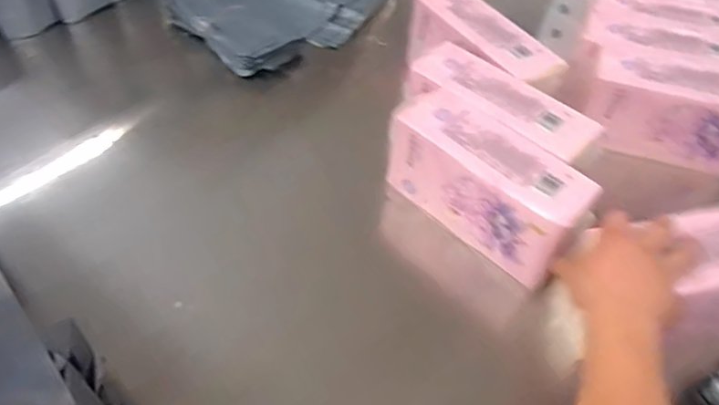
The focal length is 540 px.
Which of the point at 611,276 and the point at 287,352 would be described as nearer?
the point at 611,276

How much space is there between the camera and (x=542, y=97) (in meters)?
0.69

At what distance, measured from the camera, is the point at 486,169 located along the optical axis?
23.99 inches

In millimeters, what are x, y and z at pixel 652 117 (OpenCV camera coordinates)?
(415, -121, 739)

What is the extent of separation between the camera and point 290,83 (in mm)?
911

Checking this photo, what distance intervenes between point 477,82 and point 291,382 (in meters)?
0.48

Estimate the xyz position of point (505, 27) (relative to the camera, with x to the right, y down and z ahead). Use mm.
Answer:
(219, -260, 780)

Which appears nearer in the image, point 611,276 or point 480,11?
point 611,276

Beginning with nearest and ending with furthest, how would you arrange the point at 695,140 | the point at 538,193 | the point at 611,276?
1. the point at 611,276
2. the point at 538,193
3. the point at 695,140

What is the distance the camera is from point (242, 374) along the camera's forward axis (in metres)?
0.78

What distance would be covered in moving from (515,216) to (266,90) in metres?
0.49

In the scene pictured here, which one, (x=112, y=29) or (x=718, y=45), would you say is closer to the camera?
(x=718, y=45)

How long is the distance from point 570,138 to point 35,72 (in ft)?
2.61

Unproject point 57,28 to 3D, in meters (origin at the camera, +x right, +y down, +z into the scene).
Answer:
(-0.492, -0.287, 0.894)

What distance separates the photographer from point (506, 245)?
0.64 metres

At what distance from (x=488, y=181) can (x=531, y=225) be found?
67 millimetres

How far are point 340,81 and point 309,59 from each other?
64 mm

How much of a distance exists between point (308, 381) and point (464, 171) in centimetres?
38.2

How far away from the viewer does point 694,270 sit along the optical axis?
51.6 cm

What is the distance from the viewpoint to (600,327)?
0.43 meters

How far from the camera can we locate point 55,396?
0.42 metres

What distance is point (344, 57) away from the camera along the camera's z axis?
3.049 feet

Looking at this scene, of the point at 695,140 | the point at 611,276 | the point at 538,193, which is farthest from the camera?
the point at 695,140
